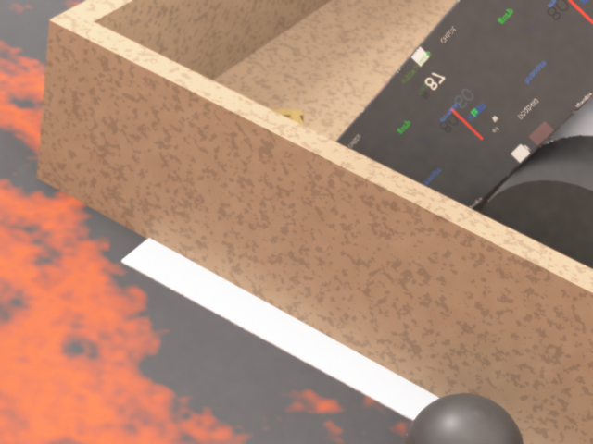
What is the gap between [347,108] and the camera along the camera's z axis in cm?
61.2

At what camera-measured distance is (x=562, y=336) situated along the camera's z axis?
43.1 cm

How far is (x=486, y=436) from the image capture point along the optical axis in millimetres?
409

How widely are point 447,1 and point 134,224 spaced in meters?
0.282

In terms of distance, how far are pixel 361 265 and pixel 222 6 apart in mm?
174

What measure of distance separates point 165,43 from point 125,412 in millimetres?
179

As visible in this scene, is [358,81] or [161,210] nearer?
[161,210]

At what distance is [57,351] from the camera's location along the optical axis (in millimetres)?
456

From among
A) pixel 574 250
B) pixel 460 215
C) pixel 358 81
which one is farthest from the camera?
pixel 358 81

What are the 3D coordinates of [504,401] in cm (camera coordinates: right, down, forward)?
(7.4, 6.4, 45.8)

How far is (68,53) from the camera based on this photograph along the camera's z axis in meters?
0.488

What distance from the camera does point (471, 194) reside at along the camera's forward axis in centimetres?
50.3

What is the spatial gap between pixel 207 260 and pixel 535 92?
0.462 feet

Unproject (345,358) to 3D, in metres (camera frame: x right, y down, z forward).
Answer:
(0.018, 0.051, 0.480)

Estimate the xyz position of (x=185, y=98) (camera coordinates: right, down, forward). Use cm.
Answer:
(-4.0, -4.5, 46.8)

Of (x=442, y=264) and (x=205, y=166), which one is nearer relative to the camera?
(x=442, y=264)

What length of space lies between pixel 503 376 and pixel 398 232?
6.3 centimetres

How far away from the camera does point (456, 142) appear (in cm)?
49.5

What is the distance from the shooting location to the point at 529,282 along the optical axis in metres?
0.428

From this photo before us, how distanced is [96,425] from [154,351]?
42 millimetres

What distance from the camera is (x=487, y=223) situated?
43.6 centimetres

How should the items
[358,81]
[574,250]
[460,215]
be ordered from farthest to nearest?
[358,81] > [574,250] > [460,215]
